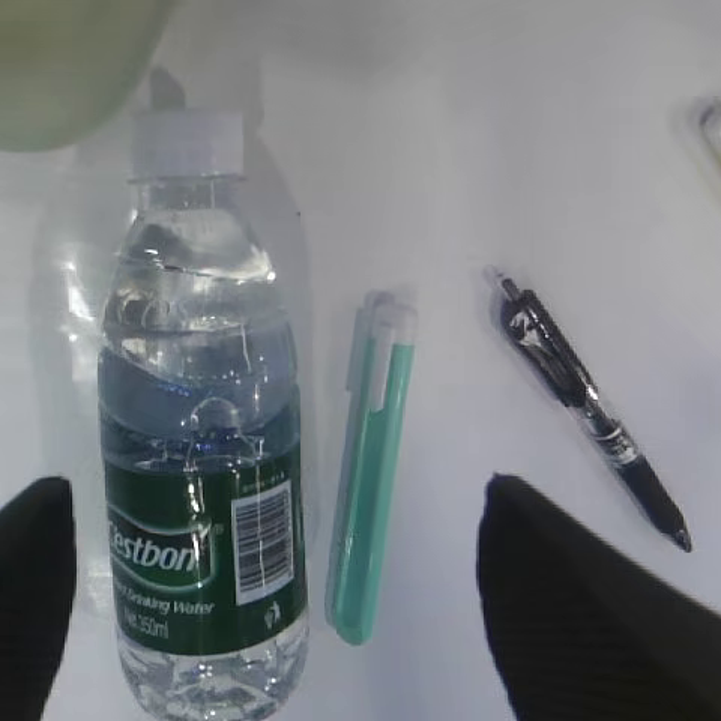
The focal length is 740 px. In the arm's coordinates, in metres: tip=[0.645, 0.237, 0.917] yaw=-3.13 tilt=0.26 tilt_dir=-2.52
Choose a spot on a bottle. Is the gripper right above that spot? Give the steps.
Bottle: at (205, 497)
Where the gripper would land: (210, 390)
Offset right in the picture ~ -0.002 m
Offset up in the picture ~ -0.028 m
Picture right, in the arm's axes = (cos(yaw), sin(yaw)) = (cos(-3.13), sin(-3.13)) = (-1.000, -0.012)
Picture up, in the arm's axes = (-sin(yaw), cos(yaw)) = (0.012, -1.000)
Move = offset right * picture right + offset up * picture up = -0.002 * (-1.000, -0.012) + (-0.028) * (0.012, -1.000) = (0.002, 0.028) m
Target = tip + move = (0.645, 0.237) + (0.002, 0.028) = (0.647, 0.265) m
Length of the move = sqrt(0.002**2 + 0.028**2) = 0.028 m
Lined up (within 0.02 m)? 0.028 >= 0.02, so no
